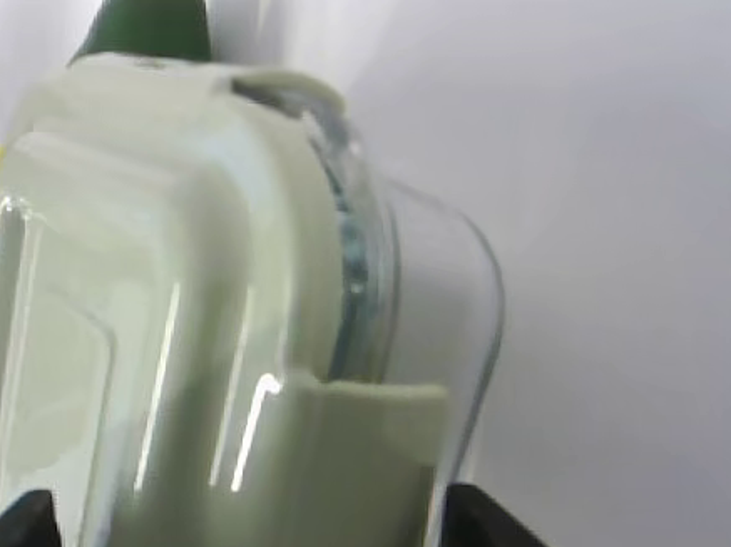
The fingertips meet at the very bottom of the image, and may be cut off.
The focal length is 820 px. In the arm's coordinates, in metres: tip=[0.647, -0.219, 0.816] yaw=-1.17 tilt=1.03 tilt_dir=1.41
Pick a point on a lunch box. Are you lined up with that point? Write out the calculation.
Lunch box: pixel (214, 469)
Going straight down, the gripper lands at: (243, 543)
Offset right in the image ≈ 0.010 m, ignoring height (the point only appears left of the landing spot because of the viewpoint)
Offset up in the image ≈ 0.012 m
Image right, in the arm's axes = (cos(yaw), sin(yaw)) = (cos(-1.17), sin(-1.17)) = (0.390, -0.921)
Image up, in the arm's axes = (-sin(yaw), cos(yaw)) = (0.921, 0.390)
Move = offset right * image right + offset up * image up = 0.010 * (0.390, -0.921) + 0.012 * (0.921, 0.390) = (0.015, -0.005) m
Goal = tip + move = (0.647, -0.219) + (0.015, -0.005) = (0.662, -0.224) m
Length of the move = sqrt(0.015^2 + (-0.005)^2) = 0.016 m
Lined up (within 0.02 m)? 0.016 < 0.02, so yes
